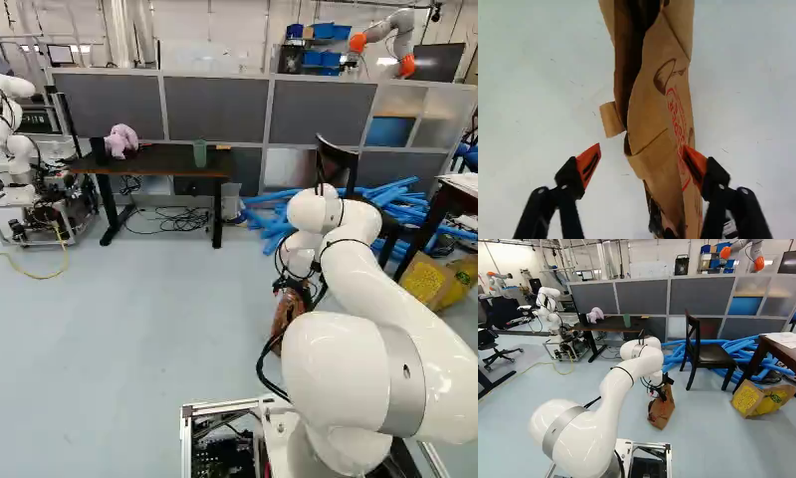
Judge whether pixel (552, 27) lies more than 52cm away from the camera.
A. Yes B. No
B
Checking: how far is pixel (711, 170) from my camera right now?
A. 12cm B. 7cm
A
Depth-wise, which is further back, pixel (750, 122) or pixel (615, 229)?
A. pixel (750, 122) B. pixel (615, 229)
B
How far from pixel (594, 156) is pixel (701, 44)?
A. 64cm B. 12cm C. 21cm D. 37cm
D
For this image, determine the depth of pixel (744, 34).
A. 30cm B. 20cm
A
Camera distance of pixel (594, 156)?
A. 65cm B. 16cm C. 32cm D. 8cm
B
